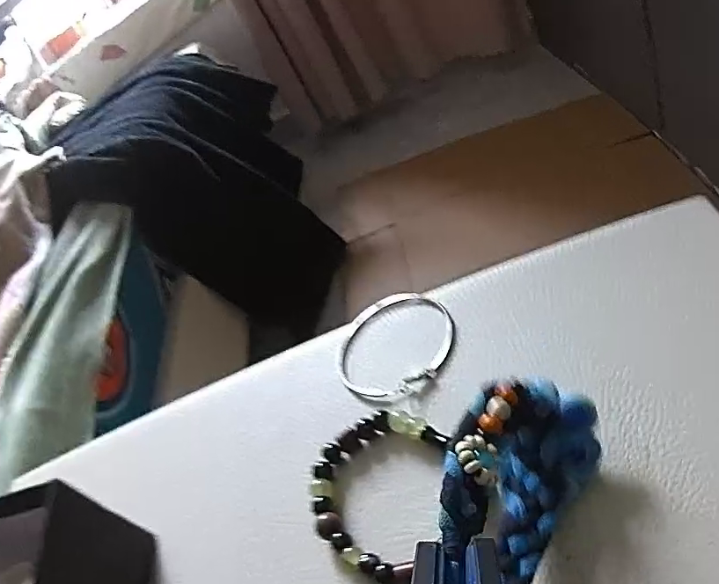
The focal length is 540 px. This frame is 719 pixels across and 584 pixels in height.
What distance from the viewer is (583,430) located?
0.425 feet

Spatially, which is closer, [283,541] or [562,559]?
[562,559]

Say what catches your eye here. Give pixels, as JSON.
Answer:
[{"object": "black-and-green bead bracelet", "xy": [345, 493]}, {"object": "silver bangle", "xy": [398, 357]}, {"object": "blue braided bracelet", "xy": [547, 449]}]

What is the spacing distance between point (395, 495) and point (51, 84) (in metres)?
1.68

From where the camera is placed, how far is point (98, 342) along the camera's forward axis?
49.9 cm

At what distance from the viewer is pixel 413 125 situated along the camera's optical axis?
4.412ft

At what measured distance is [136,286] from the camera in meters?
0.65

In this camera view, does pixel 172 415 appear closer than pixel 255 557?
No

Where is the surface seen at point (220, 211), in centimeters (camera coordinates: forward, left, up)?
(80.4, 21.1, 12.8)

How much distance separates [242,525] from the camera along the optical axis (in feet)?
0.64

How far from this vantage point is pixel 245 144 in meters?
0.97

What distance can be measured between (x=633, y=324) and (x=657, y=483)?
60 mm

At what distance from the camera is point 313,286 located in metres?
0.97

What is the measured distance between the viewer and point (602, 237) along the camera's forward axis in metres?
0.21

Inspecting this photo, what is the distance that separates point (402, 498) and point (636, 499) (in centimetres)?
7.6

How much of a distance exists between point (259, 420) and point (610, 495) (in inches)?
5.80

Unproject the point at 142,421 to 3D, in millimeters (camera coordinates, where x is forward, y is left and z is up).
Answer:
(270, 119, -63)

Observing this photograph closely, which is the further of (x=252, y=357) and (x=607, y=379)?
(x=252, y=357)
